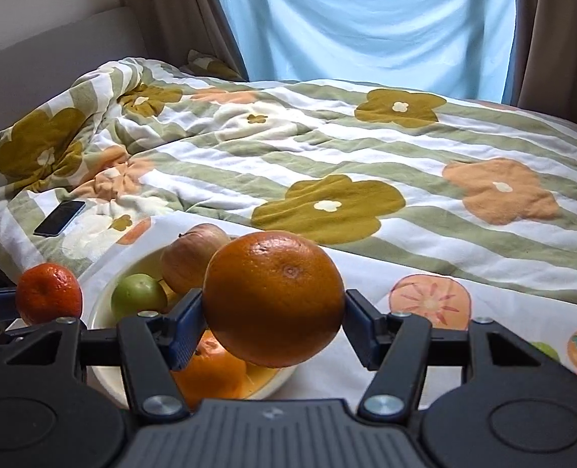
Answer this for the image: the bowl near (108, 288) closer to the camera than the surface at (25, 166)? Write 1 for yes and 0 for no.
1
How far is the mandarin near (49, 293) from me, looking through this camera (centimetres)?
around 16.0cm
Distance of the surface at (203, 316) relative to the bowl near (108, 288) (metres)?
around 0.245m
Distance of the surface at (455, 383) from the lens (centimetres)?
around 25.8cm
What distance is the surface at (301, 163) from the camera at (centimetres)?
around 91.8cm
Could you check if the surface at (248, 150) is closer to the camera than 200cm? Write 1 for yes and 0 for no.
1
